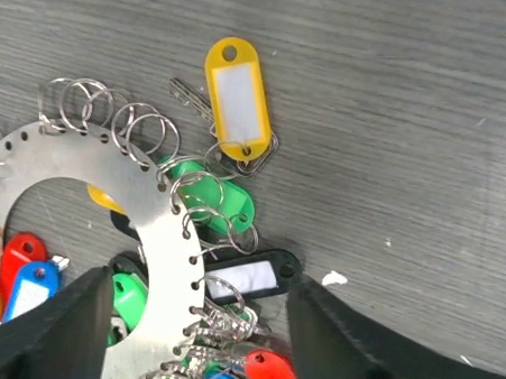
1. Can you tell me if the yellow key tag at pixel <235, 75> is right or left of the green tag at pixel <128, 285> in this shot?
[A] right
[B] left
A
2. in the photo, does the green tag at pixel <128, 285> have to go down or up to get to the yellow key tag at pixel <235, 75>?
[A] up
[B] down
A
3. Is the yellow key tag at pixel <235, 75> too wide for gripper fingers that max out at 0.9 centimetres?
[A] Yes
[B] No
A
